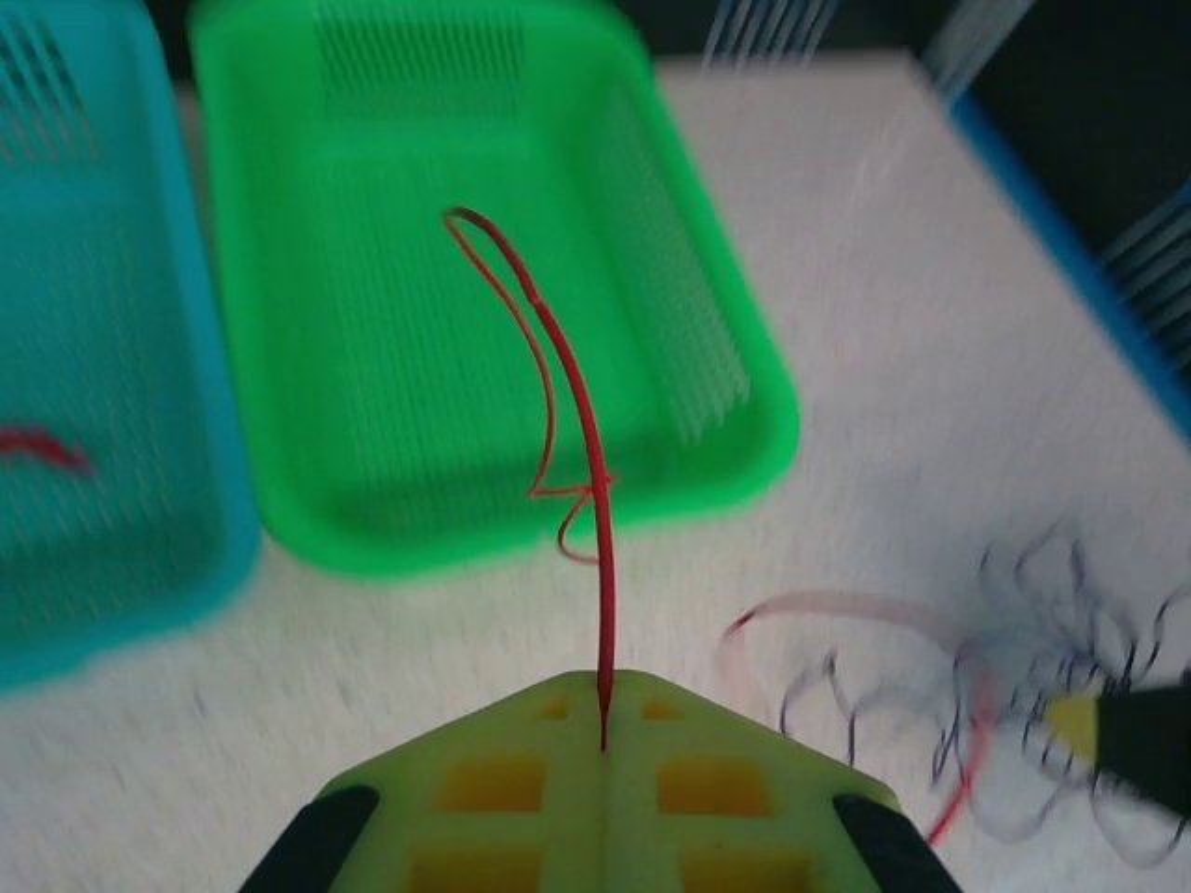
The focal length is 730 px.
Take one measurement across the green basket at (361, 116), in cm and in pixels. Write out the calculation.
Actual span ≈ 26.2 cm
Opposite edges: (222, 303), (712, 209)
Apparent span = √((712 − 222)² + (303 − 209)²) = 499 px
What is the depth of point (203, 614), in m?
0.258
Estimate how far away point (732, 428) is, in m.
0.393
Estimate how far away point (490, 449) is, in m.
0.421
